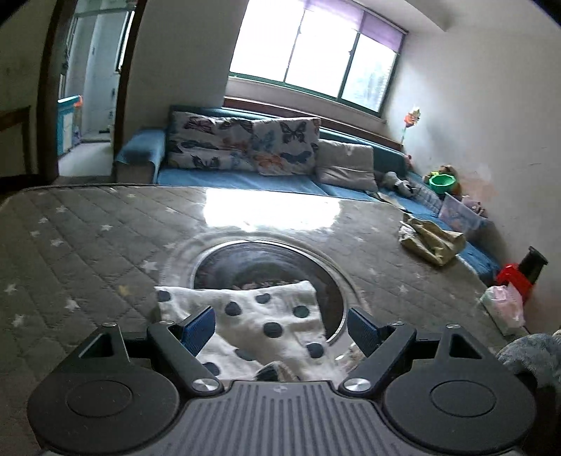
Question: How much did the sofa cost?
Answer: Can't tell from the photo

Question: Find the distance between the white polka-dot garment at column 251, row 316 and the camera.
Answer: around 30 centimeters

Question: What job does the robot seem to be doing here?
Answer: It seems to be handling or folding a spotted piece of fabric.

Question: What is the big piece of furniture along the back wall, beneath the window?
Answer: A blue sofa with cushions

